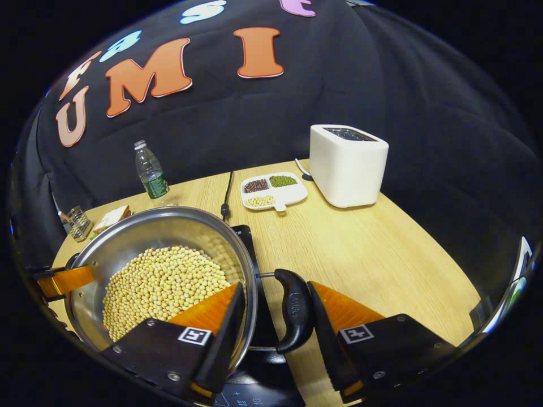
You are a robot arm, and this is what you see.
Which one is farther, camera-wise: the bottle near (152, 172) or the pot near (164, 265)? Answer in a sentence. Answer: For the bottle near (152, 172) versus the pot near (164, 265), the deeper object is the bottle.
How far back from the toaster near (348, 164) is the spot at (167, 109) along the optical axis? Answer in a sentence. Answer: How much farther the spot at (167, 109) is than the toaster near (348, 164) from the camera: 17.0 centimeters.
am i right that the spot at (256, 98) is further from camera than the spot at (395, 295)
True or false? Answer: True
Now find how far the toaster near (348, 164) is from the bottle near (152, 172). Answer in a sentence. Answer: The 3D distance between the bottle near (152, 172) and the toaster near (348, 164) comes to 43.4 centimeters.
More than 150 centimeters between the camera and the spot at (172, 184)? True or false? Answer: False
